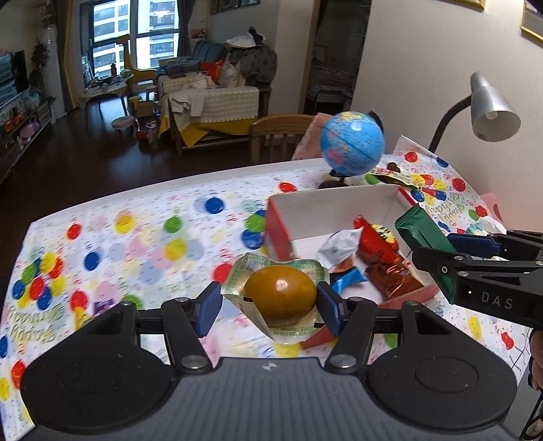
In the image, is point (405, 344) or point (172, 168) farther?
point (172, 168)

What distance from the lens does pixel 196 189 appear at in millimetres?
564

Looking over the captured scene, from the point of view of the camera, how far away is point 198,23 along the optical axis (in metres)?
3.225

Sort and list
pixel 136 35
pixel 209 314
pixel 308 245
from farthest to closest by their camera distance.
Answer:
pixel 136 35
pixel 308 245
pixel 209 314

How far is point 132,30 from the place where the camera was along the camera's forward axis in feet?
9.662

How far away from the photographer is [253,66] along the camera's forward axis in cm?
174.4

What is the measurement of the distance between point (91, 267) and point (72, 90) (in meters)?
4.703

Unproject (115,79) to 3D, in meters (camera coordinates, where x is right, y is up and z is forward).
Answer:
(-2.149, 2.060, 2.634)

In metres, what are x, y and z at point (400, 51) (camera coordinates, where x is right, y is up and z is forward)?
(0.565, 0.751, 0.791)

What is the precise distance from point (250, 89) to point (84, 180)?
5.275 feet

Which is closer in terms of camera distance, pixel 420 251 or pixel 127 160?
pixel 420 251

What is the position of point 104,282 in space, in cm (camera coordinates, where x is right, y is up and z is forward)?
(-28.2, -9.7, 36.2)

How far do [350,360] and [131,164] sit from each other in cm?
236.1

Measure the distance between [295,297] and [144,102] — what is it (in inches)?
125.72

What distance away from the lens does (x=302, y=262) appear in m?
0.161

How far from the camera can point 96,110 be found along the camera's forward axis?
2.996 meters

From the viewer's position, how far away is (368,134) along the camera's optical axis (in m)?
0.440

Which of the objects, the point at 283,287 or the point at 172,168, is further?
the point at 172,168

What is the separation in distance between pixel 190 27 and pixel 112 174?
10.999 ft

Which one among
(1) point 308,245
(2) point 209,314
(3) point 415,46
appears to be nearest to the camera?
(2) point 209,314

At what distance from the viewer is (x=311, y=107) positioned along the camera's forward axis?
10.780ft

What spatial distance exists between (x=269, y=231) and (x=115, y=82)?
142.87 inches

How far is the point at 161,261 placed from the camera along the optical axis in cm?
41.1
